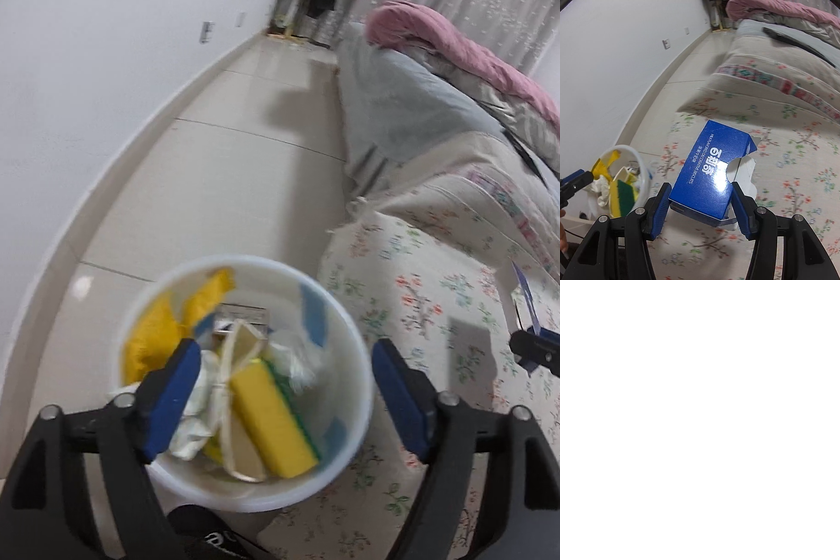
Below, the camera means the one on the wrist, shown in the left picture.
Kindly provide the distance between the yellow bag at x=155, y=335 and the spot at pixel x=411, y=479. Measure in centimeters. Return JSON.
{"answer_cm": 21.1}
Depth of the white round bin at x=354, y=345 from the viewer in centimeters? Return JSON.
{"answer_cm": 21.1}
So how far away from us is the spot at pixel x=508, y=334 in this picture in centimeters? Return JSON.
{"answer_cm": 24.7}
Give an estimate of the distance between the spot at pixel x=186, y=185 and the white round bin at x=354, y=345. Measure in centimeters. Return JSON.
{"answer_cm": 59.7}
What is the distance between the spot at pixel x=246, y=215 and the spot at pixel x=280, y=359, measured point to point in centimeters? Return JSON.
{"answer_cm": 46.9}
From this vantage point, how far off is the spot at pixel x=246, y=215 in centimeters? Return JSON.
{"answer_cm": 64.7}
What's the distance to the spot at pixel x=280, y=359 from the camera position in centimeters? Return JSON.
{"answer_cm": 24.2}
